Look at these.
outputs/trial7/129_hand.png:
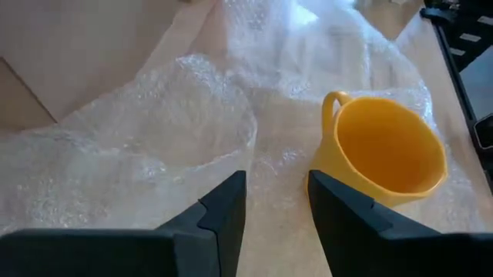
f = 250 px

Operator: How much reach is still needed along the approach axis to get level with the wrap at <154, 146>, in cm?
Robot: ~15.2cm.
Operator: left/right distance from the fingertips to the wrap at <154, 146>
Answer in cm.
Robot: Left: 11.2cm.
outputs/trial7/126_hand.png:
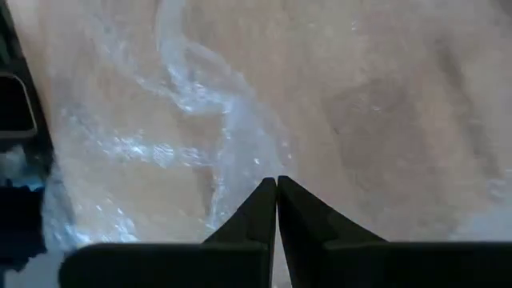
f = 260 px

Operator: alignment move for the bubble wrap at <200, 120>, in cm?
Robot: Left: 4.2cm; up: 1.6cm.
